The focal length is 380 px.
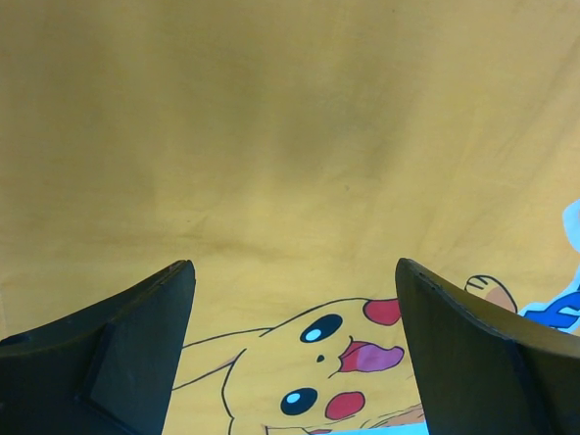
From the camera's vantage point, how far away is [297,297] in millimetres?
222

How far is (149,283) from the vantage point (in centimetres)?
11.5

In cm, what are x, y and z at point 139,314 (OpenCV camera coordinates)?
(-3.9, 2.5, 9.8)

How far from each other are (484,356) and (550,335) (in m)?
0.013

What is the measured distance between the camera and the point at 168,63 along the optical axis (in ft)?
0.445

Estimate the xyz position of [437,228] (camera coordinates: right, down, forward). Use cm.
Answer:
(8.4, 0.6, 21.8)

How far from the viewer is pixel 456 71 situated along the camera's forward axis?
165mm

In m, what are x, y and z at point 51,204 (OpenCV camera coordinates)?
(-0.097, -0.005, 0.155)

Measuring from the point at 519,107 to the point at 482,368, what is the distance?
15.2 centimetres

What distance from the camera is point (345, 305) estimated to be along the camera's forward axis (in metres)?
0.237

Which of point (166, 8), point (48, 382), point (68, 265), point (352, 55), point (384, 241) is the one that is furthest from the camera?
point (384, 241)

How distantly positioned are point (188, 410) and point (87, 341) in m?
0.220

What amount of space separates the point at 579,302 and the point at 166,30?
0.359 meters

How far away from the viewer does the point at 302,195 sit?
7.18 inches

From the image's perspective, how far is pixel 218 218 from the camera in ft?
0.586

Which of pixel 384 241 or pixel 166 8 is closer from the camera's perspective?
pixel 166 8

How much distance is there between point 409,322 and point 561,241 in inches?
7.53

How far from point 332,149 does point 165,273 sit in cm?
9.0

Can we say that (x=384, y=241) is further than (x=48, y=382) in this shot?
Yes

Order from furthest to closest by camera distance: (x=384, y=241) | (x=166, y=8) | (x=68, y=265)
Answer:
1. (x=384, y=241)
2. (x=68, y=265)
3. (x=166, y=8)

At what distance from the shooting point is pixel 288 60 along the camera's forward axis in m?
0.145

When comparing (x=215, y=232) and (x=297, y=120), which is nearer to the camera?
(x=297, y=120)

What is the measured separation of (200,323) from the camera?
8.49 inches
